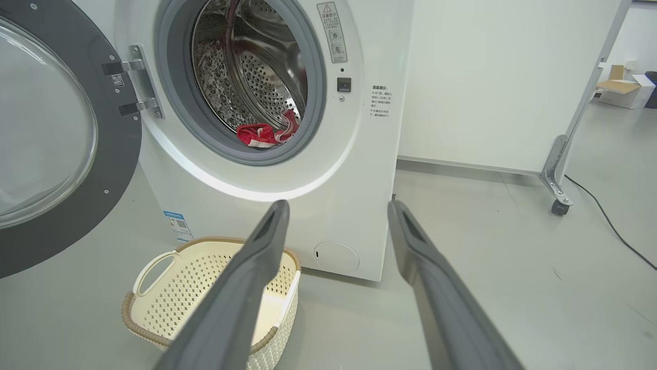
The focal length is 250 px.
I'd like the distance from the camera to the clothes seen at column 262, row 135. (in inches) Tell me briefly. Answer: The camera is 21.2 inches from the clothes seen at column 262, row 135.
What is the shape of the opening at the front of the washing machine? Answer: The opening is round.
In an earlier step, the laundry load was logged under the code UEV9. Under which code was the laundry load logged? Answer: UEV9
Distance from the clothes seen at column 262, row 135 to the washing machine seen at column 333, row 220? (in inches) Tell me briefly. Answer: About 9.3 inches apart.
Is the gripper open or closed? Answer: It is open.
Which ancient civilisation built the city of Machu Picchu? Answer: Machu Picchu was built by the Inca civilisation.
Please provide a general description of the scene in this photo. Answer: A white front-loading washing machine stands with its round door open, and a red and white piece of fabric lies inside the metal drum. A cream-coloured basket with a brown rim sits on the pale floor in front of it. Two dark gripper fingers extend into the view from the bottom, and a white panel on a wheeled stand is visible to the right.
